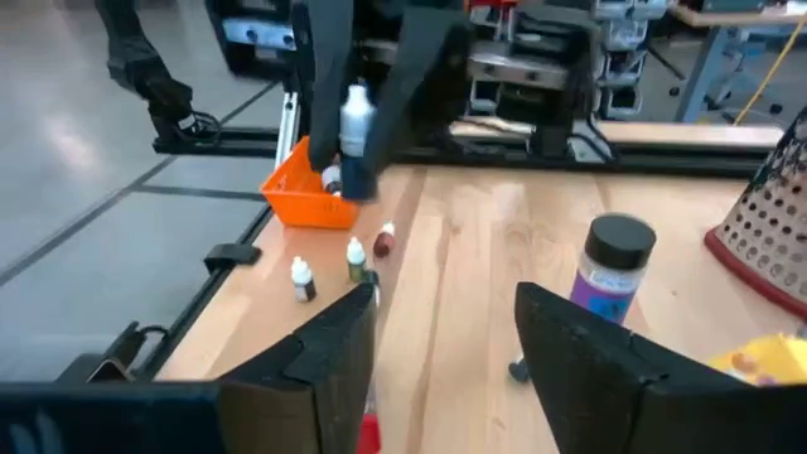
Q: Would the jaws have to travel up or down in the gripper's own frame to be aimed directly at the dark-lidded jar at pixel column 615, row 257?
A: down
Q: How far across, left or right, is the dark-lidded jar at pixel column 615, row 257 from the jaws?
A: 13.9 centimeters right
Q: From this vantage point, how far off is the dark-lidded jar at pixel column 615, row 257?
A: ~29.0 centimeters
